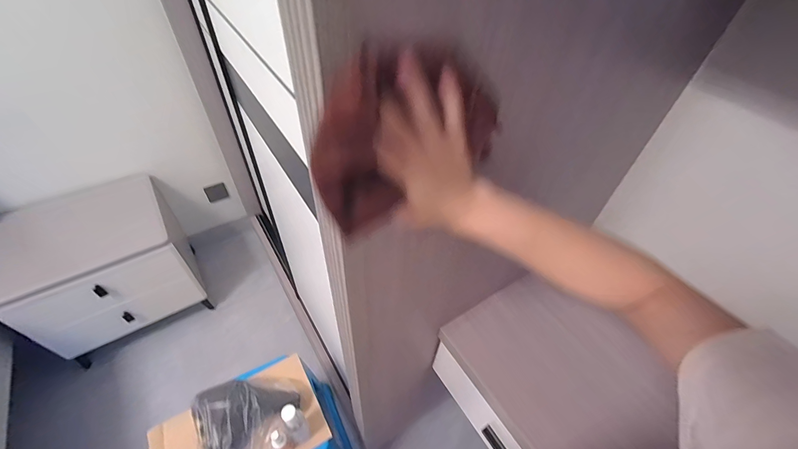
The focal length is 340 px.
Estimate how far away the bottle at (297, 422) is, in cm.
73.6
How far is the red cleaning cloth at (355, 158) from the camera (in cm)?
24.5
